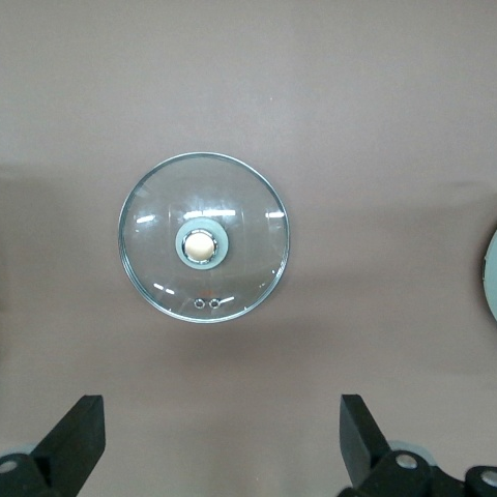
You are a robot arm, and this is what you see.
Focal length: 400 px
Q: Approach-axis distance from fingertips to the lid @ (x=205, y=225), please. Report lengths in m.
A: 0.371
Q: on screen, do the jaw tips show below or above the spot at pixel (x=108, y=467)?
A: above
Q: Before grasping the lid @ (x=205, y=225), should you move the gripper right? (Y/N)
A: N
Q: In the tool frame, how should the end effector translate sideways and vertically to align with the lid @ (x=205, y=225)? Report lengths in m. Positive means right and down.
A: -0.047, -0.066
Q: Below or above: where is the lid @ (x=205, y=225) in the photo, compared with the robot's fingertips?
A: above
